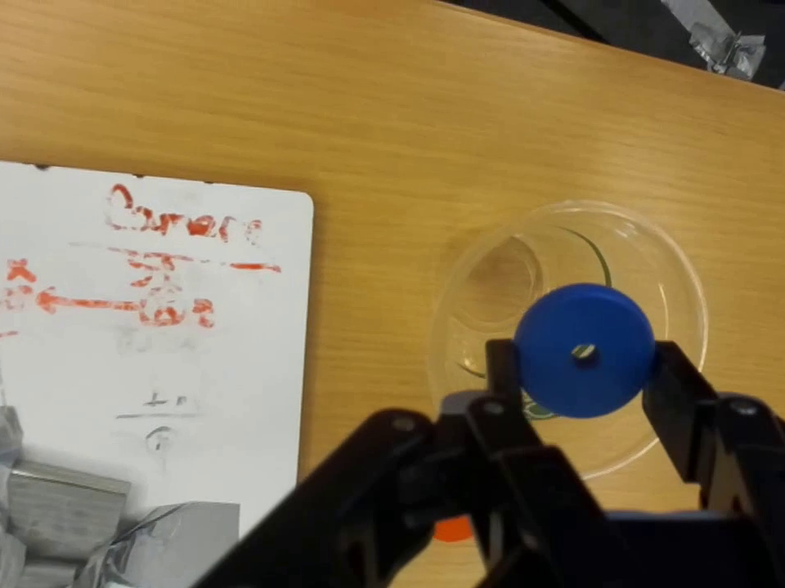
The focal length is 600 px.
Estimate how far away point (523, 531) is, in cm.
8.6
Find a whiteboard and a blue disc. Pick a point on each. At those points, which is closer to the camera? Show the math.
Whiteboard: at (128, 276), depth ≈ 25.6 cm
Blue disc: at (582, 331), depth ≈ 15.4 cm
Depths: 15.4 < 25.6
Answer: blue disc
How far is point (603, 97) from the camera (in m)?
0.281
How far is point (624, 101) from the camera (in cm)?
28.3
